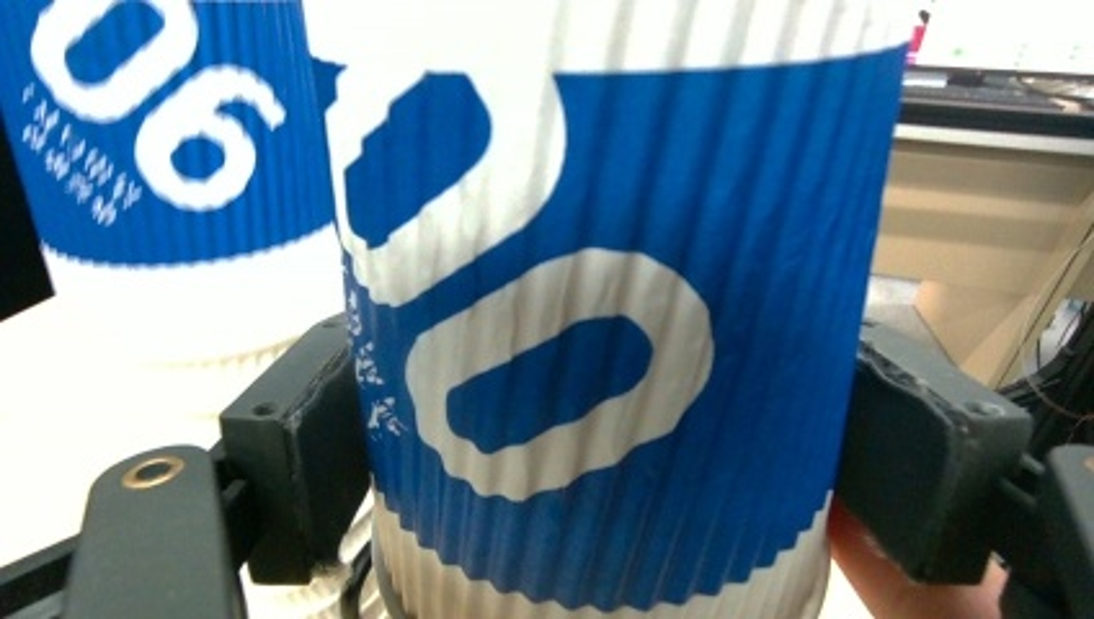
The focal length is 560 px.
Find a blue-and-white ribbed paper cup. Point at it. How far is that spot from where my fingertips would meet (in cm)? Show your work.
Where the fingertips would meet: pixel (590, 341), depth ≈ 11.2 cm
Blue-and-white ribbed paper cup: pixel (610, 161), depth ≈ 4.4 cm
Ahead = object depth - fingertip depth = 4.4 - 11.2 = -6.8 cm
Right of the fingertips ≈ -0.4 cm
Down from the fingertips ≈ -1.8 cm
Distance = sqrt(ahead^2 + right^2 + down^2) = sqrt((-6.8)^2 + (-0.4)^2 + (-1.8)^2) = 7.0 cm
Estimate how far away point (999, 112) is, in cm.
93.8
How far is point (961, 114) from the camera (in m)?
0.952
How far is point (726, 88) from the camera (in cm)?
4.2
